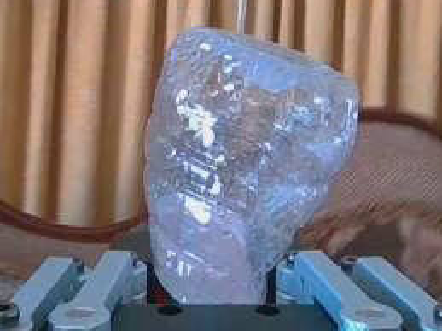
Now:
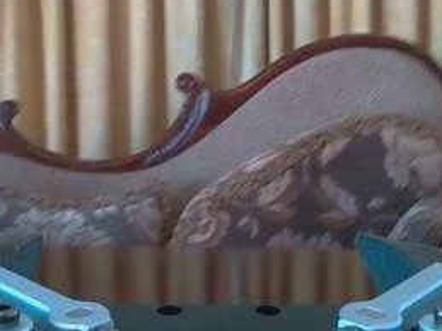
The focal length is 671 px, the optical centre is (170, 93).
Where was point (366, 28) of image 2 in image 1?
[381, 101]
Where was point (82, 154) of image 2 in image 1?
[61, 217]
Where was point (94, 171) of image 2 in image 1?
[70, 239]
